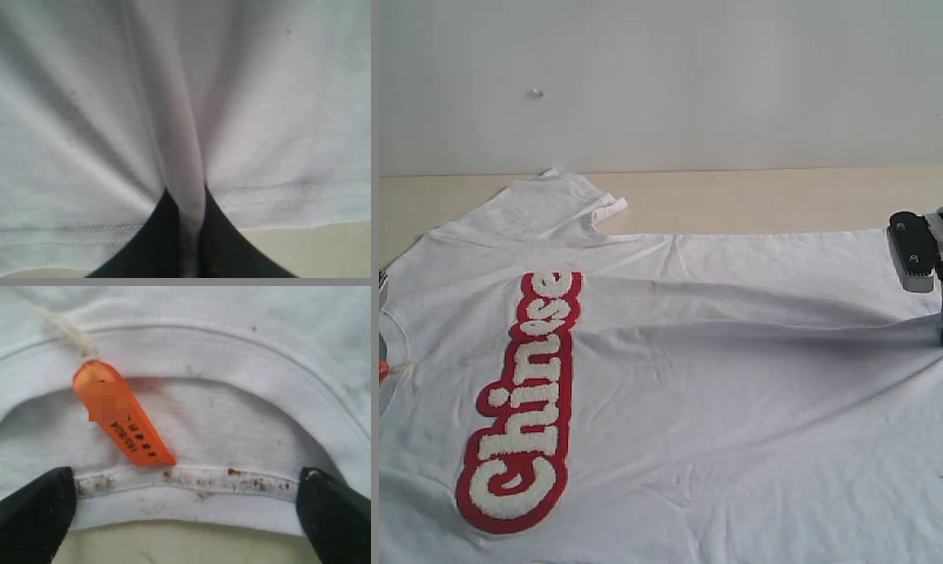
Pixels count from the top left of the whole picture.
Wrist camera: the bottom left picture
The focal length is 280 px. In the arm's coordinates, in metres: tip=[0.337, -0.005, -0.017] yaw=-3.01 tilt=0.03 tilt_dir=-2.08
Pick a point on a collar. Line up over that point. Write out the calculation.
Collar: at (191, 483)
Spot straight below the gripper: (187, 482)
Error right in the image: about 0.002 m
Error up in the image: about 0.000 m
Image right, in the arm's axes = (cos(yaw), sin(yaw)) = (cos(-3.01), sin(-3.01)) = (-0.991, -0.131)
Image up, in the arm's axes = (-sin(yaw), cos(yaw)) = (0.131, -0.991)
Move = error right * image right + error up * image up = 0.002 * (-0.991, -0.131) + 0.000 * (0.131, -0.991) = (-0.002, 0.000) m
Goal = tip + move = (0.337, -0.005) + (-0.002, 0.000) = (0.335, -0.005) m
Distance to move = sqrt((-0.002)^2 + 0.000^2) = 0.002 m
Already lined up (within 0.02 m)? 0.002 < 0.02, so yes
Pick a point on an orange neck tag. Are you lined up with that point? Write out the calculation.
Orange neck tag: at (124, 416)
Spot straight below the gripper: (187, 482)
Error right in the image: about -0.024 m
Error up in the image: about 0.033 m
Image right, in the arm's axes = (cos(yaw), sin(yaw)) = (cos(-3.01), sin(-3.01)) = (-0.991, -0.131)
Image up, in the arm's axes = (-sin(yaw), cos(yaw)) = (0.131, -0.991)
Move = error right * image right + error up * image up = -0.024 * (-0.991, -0.131) + 0.033 * (0.131, -0.991) = (0.028, -0.030) m
Goal = tip + move = (0.337, -0.005) + (0.028, -0.030) = (0.365, -0.035) m
Distance to move = sqrt(0.028^2 + (-0.030)^2) = 0.041 m
Lined up (within 0.02 m)? 0.041 >= 0.02, so no
